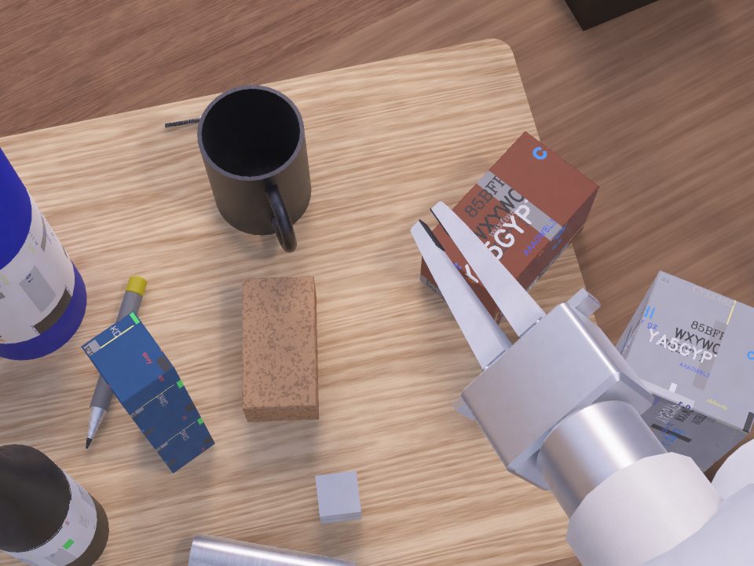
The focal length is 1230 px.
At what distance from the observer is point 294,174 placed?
0.867 meters

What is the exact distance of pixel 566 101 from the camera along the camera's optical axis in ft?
3.195

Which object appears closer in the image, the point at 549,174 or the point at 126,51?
the point at 549,174

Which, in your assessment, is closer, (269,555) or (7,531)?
(7,531)

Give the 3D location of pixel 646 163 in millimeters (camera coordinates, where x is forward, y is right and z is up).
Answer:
(955, 209, 93)

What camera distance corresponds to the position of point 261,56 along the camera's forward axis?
5.865 ft

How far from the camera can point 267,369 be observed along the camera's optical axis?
2.811ft

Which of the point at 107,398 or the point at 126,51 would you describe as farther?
the point at 126,51

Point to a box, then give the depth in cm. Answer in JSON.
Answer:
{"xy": [520, 216], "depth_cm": 85.3}

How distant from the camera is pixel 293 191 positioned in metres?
0.889

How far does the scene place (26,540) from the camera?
716 millimetres

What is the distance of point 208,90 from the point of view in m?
1.768

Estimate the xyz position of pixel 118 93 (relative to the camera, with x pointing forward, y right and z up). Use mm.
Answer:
(1766, -370, 270)

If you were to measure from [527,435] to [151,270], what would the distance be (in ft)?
1.428

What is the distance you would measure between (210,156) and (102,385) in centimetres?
18.3

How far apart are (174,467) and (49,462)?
142 mm

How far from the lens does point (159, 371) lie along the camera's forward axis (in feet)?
2.299

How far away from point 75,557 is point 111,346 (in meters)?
0.181
